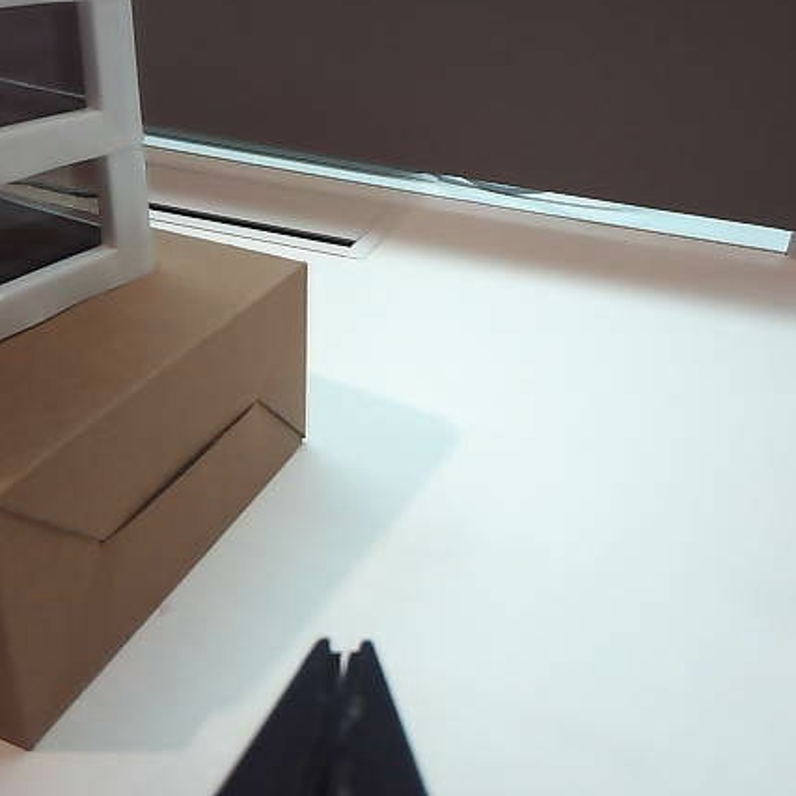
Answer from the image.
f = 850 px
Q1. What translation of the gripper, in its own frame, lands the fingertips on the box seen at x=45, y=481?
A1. Left: 95 mm / down: 68 mm / forward: 111 mm

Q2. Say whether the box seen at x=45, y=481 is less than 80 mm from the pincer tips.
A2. No

